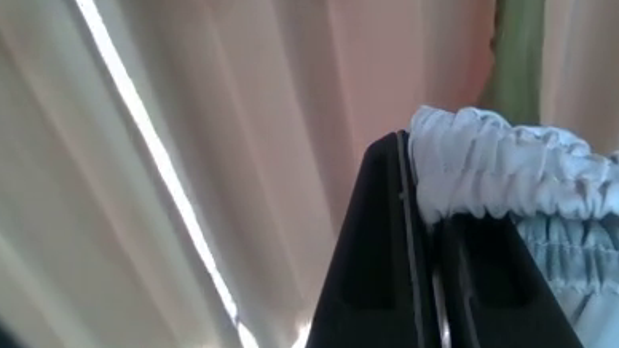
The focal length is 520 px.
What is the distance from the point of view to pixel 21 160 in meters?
0.711

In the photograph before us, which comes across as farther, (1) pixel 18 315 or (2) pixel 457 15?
(1) pixel 18 315

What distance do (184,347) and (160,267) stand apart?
25.1 cm

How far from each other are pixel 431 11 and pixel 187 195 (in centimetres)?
41.5

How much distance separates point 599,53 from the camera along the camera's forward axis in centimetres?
72.6

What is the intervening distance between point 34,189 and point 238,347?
464 mm

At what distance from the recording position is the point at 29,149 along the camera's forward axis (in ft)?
2.323

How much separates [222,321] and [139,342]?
158 millimetres

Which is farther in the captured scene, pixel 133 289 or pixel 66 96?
pixel 133 289

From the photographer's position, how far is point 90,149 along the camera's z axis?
71.9 centimetres

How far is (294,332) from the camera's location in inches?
41.43

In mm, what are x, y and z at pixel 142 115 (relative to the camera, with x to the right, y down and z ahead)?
(-202, -72, 676)

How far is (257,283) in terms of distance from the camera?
924mm

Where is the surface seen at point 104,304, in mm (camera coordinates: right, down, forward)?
(-327, 211, 896)

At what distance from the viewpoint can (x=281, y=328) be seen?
102.1 cm

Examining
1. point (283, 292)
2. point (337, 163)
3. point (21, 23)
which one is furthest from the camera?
point (283, 292)

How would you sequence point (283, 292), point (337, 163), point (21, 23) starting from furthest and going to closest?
1. point (283, 292)
2. point (337, 163)
3. point (21, 23)

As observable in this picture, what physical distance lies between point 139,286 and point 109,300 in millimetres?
49

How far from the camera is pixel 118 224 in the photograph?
81.6 cm

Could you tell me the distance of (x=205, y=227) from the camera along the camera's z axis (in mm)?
807

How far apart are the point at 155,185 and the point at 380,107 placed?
326 millimetres

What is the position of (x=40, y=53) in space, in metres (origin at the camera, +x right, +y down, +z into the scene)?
(-0.299, -0.136, 0.631)

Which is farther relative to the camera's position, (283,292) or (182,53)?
(283,292)
